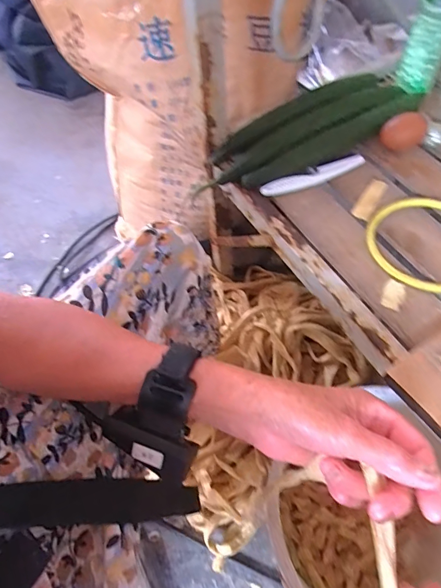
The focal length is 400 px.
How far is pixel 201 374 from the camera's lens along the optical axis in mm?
272

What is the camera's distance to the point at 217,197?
1.927ft

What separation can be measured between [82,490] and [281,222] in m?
0.334

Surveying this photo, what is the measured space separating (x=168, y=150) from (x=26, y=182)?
1.642ft

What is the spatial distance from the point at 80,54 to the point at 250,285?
0.471m

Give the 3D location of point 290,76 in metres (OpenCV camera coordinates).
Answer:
(0.101, -0.316, 0.574)

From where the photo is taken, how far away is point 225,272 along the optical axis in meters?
0.790

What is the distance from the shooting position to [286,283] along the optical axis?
0.780 metres

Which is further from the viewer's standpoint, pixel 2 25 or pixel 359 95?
pixel 2 25

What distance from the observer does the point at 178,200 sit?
73.8cm

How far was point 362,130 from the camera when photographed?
1.647 ft

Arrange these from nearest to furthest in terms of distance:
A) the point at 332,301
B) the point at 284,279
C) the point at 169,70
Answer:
the point at 332,301
the point at 169,70
the point at 284,279

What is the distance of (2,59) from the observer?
3.948ft

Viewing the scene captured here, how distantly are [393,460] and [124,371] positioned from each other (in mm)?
182

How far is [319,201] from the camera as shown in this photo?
48.4cm

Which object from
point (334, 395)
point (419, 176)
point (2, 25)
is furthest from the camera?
point (2, 25)

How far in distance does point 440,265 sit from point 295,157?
0.208 metres

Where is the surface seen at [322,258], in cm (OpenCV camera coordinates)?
(11.3, -4.0, 43.8)

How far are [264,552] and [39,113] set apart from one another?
1162mm

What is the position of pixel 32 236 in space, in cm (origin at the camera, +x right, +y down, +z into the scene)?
(-43.5, -13.2, 91.3)

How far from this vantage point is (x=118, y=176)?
76.3 cm

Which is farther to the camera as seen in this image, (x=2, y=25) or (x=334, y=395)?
(x=2, y=25)

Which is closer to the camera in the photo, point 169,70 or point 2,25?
point 169,70
